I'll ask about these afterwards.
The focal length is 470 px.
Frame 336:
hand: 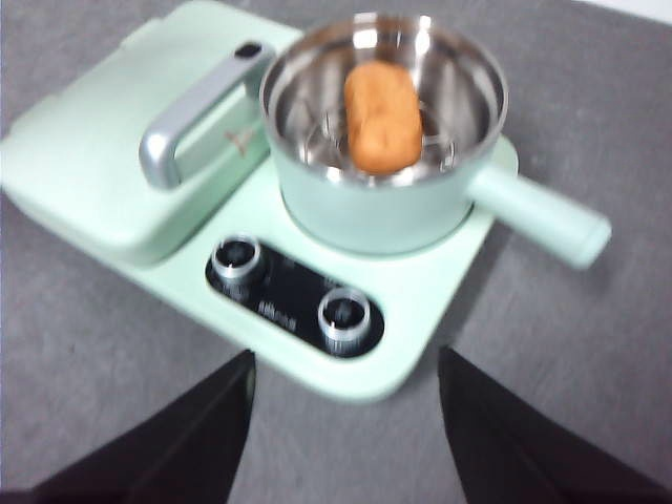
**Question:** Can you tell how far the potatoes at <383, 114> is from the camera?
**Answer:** 29.7 cm

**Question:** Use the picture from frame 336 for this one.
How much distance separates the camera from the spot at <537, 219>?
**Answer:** 27.8 cm

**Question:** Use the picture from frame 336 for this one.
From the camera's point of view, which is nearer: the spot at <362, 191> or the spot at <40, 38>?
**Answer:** The spot at <362, 191>

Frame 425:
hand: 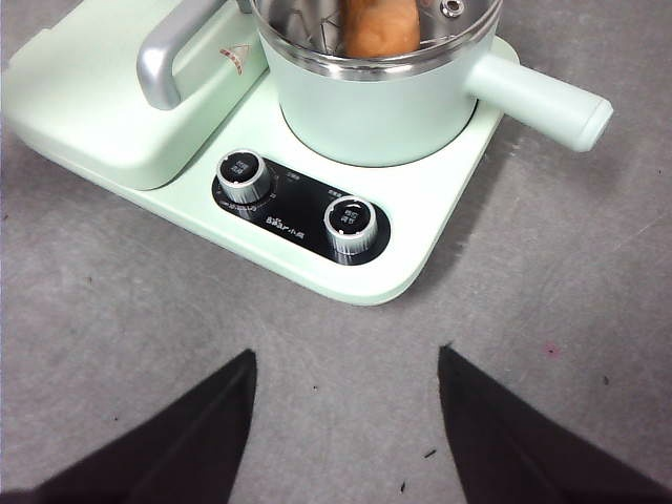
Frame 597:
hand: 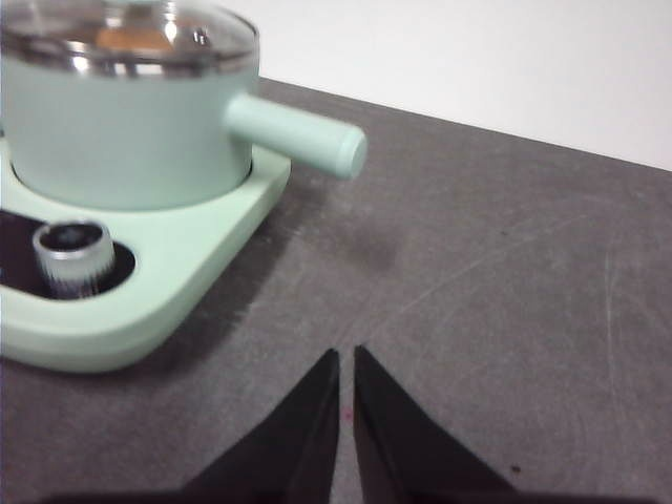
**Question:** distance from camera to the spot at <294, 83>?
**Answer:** 72.1 cm

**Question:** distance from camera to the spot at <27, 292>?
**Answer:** 21.6 cm

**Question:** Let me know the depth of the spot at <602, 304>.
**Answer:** 37.8 cm

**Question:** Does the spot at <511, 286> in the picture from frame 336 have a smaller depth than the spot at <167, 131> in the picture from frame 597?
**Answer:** No

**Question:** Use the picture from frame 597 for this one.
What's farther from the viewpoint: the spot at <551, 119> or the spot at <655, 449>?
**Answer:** The spot at <551, 119>

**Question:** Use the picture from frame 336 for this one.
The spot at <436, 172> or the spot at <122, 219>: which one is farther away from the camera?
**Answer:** The spot at <122, 219>

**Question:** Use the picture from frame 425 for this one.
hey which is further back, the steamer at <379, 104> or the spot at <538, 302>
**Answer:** The spot at <538, 302>

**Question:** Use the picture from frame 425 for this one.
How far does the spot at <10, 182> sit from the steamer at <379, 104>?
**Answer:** 36.1 cm

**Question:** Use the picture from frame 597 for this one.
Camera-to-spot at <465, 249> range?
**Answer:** 41.4 cm

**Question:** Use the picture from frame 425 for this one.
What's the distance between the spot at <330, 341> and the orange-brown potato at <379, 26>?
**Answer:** 21.1 cm

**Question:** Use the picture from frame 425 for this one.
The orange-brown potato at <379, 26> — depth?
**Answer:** 29.2 cm

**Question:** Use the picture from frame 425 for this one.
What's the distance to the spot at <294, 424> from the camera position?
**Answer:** 31.5 cm

